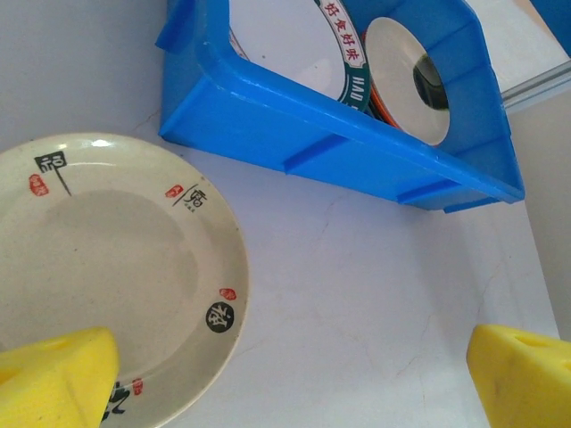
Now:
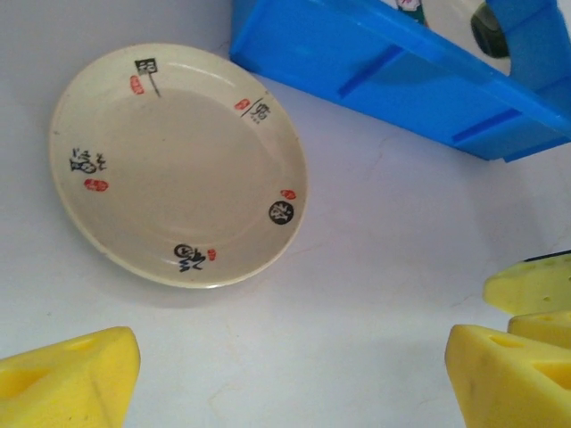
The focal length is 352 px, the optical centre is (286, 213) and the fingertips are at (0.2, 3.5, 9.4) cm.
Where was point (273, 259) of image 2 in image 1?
[212, 380]
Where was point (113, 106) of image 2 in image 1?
[6, 216]
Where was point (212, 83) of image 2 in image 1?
[136, 171]
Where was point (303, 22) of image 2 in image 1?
[242, 112]
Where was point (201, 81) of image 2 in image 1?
[122, 170]
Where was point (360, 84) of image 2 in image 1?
[306, 161]
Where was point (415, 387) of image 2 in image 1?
out of view
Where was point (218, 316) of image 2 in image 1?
out of view
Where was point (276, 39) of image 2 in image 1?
[212, 123]
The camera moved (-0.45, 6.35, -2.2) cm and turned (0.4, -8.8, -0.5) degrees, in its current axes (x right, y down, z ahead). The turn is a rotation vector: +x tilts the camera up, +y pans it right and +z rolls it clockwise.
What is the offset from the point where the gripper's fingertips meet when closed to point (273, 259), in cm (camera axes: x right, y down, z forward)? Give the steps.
Match in image 1: (212, 380)
Lens distortion: small
Corrected for the turn = (212, 380) rotated by (-0.4, 8.8, 0.5) degrees = (266, 379)
Parallax in y = 379 - 259 = 120 px
Pixels from centre = 379 - 213 = 166 px
Depth = (focal length × move down - pixels from centre × move ahead) / parallax = (352 × 6.35 - 166 × (-2.2)) / 120 = (2235.2 - (-365.2)) / 120 = 2600.4 / 120 = 21.7 cm
Right of the camera = (x - centre x) × depth / focal length = (273 - 286) × 21.7 / 352 = -0.8 cm
Down from the camera = (y - centre y) × depth / focal length = (259 - 213) × 21.7 / 352 = 2.8 cm
Offset = (right, down, depth) - fingertips = (-0.8, 2.8, 21.7) - (0.2, 3.5, 9.4) = (-1.0, -0.7, 12.3) cm
Is that point where the fingertips would close? no
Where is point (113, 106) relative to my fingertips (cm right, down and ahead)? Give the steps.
Match in image 1: (6, 216)
Lens distortion: small
Corrected for the turn = (6, 216) rotated by (-0.4, 8.8, 0.5) degrees = (85, 216)
Parallax in y = 216 - 106 = 110 px
Pixels from centre = 216 - 213 = 3 px
Depth = (focal length × move down - pixels from centre × move ahead) / parallax = (352 × 6.35 - 3 × (-2.2)) / 110 = (2235.2 - (-6.6)) / 110 = 2241.8 / 110 = 20.4 cm
Right of the camera = (x - centre x) × depth / focal length = (113 - 286) × 20.4 / 352 = -10.0 cm
Down from the camera = (y - centre y) × depth / focal length = (106 - 213) × 20.4 / 352 = -6.2 cm
Offset = (right, down, depth) - fingertips = (-10.0, -6.2, 20.4) - (0.2, 3.5, 9.4) = (-10.2, -9.7, 11.0) cm
Is that point where the fingertips would close? no
